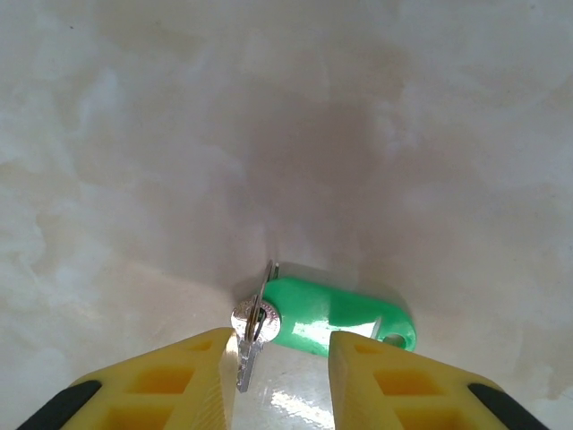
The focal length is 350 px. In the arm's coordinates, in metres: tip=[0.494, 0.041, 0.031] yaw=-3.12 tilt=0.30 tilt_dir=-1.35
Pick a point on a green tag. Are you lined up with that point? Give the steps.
Green tag: at (313, 309)
Spot straight below the gripper: (285, 327)
Error right in the picture ≈ 0.008 m
Error up in the picture ≈ 0.006 m
Picture right, in the arm's axes = (cos(yaw), sin(yaw)) = (cos(-3.12), sin(-3.12)) = (-1.000, -0.022)
Picture up, in the arm's axes = (-sin(yaw), cos(yaw)) = (0.022, -1.000)
Move = error right × picture right + error up × picture up = 0.008 × (-1.000, -0.022) + 0.006 × (0.022, -1.000) = (-0.008, -0.006) m
Target = tip + move = (0.494, 0.041) + (-0.008, -0.006) = (0.486, 0.035) m
Length of the move = √((-0.008)² + (-0.006)²) = 0.010 m
Lined up (within 0.02 m)? 0.010 < 0.02, so yes
